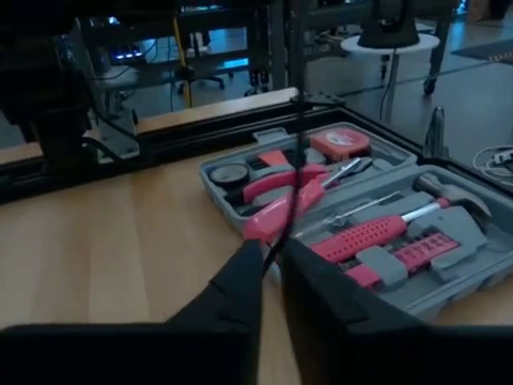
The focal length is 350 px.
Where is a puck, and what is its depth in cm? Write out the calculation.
Pixel: (229, 175)
Edge pixels: (208, 175), (248, 175)
Size in pixels = 248 − 208 = 40 px
Physical size ≈ 4.2 cm
Depth = focal length × physical size ÷ size in pixels = 350 × 4.2 ÷ 40 = 36.8 cm
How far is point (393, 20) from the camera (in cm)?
142.8
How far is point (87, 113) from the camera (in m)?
0.399
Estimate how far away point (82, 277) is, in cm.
28.6
